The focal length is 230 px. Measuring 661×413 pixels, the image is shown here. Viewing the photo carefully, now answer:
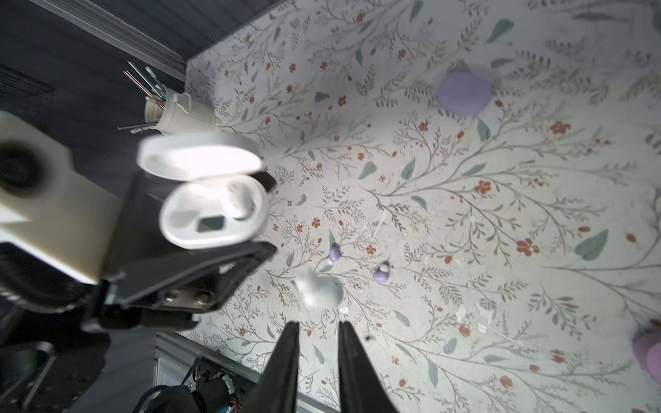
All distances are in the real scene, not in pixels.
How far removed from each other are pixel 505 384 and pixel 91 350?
1.320 ft

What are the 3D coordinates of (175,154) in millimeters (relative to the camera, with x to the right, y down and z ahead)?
(-69, -22, 110)

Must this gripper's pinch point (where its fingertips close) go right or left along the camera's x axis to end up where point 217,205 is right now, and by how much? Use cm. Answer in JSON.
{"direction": "left", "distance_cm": 5.7}

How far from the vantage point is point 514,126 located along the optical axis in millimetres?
273

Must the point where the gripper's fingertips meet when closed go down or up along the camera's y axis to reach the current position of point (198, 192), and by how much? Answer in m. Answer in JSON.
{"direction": "up", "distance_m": 0.056}

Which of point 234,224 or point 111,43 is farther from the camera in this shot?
point 111,43

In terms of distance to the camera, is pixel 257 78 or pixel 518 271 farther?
pixel 257 78

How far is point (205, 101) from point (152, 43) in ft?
0.72

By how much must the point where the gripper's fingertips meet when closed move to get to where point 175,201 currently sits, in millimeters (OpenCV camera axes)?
(-82, -51, 35)

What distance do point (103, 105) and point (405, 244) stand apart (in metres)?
0.73

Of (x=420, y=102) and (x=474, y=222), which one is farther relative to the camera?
(x=420, y=102)

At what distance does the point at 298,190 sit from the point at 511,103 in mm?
322

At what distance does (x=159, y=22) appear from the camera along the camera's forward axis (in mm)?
582

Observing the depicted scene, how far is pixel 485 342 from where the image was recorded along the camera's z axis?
271 mm

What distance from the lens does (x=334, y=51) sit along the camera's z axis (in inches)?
16.26

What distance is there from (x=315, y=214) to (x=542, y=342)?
0.32 metres

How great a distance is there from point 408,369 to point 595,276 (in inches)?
8.79

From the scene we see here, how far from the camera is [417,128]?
1.083 ft

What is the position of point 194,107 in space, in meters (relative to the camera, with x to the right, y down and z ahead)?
(-0.290, -0.207, 0.537)

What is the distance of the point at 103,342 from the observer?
0.618 ft

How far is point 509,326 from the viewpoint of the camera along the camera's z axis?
261mm

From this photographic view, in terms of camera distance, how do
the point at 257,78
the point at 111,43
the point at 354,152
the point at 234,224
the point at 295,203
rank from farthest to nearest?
the point at 111,43 > the point at 257,78 > the point at 295,203 > the point at 354,152 > the point at 234,224

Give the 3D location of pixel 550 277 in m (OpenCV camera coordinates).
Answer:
(0.246, 0.074, 0.247)

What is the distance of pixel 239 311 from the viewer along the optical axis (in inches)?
19.11

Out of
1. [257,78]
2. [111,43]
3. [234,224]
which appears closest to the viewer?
[234,224]

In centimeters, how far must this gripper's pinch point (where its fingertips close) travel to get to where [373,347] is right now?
29.3

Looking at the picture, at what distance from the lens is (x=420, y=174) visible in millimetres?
322
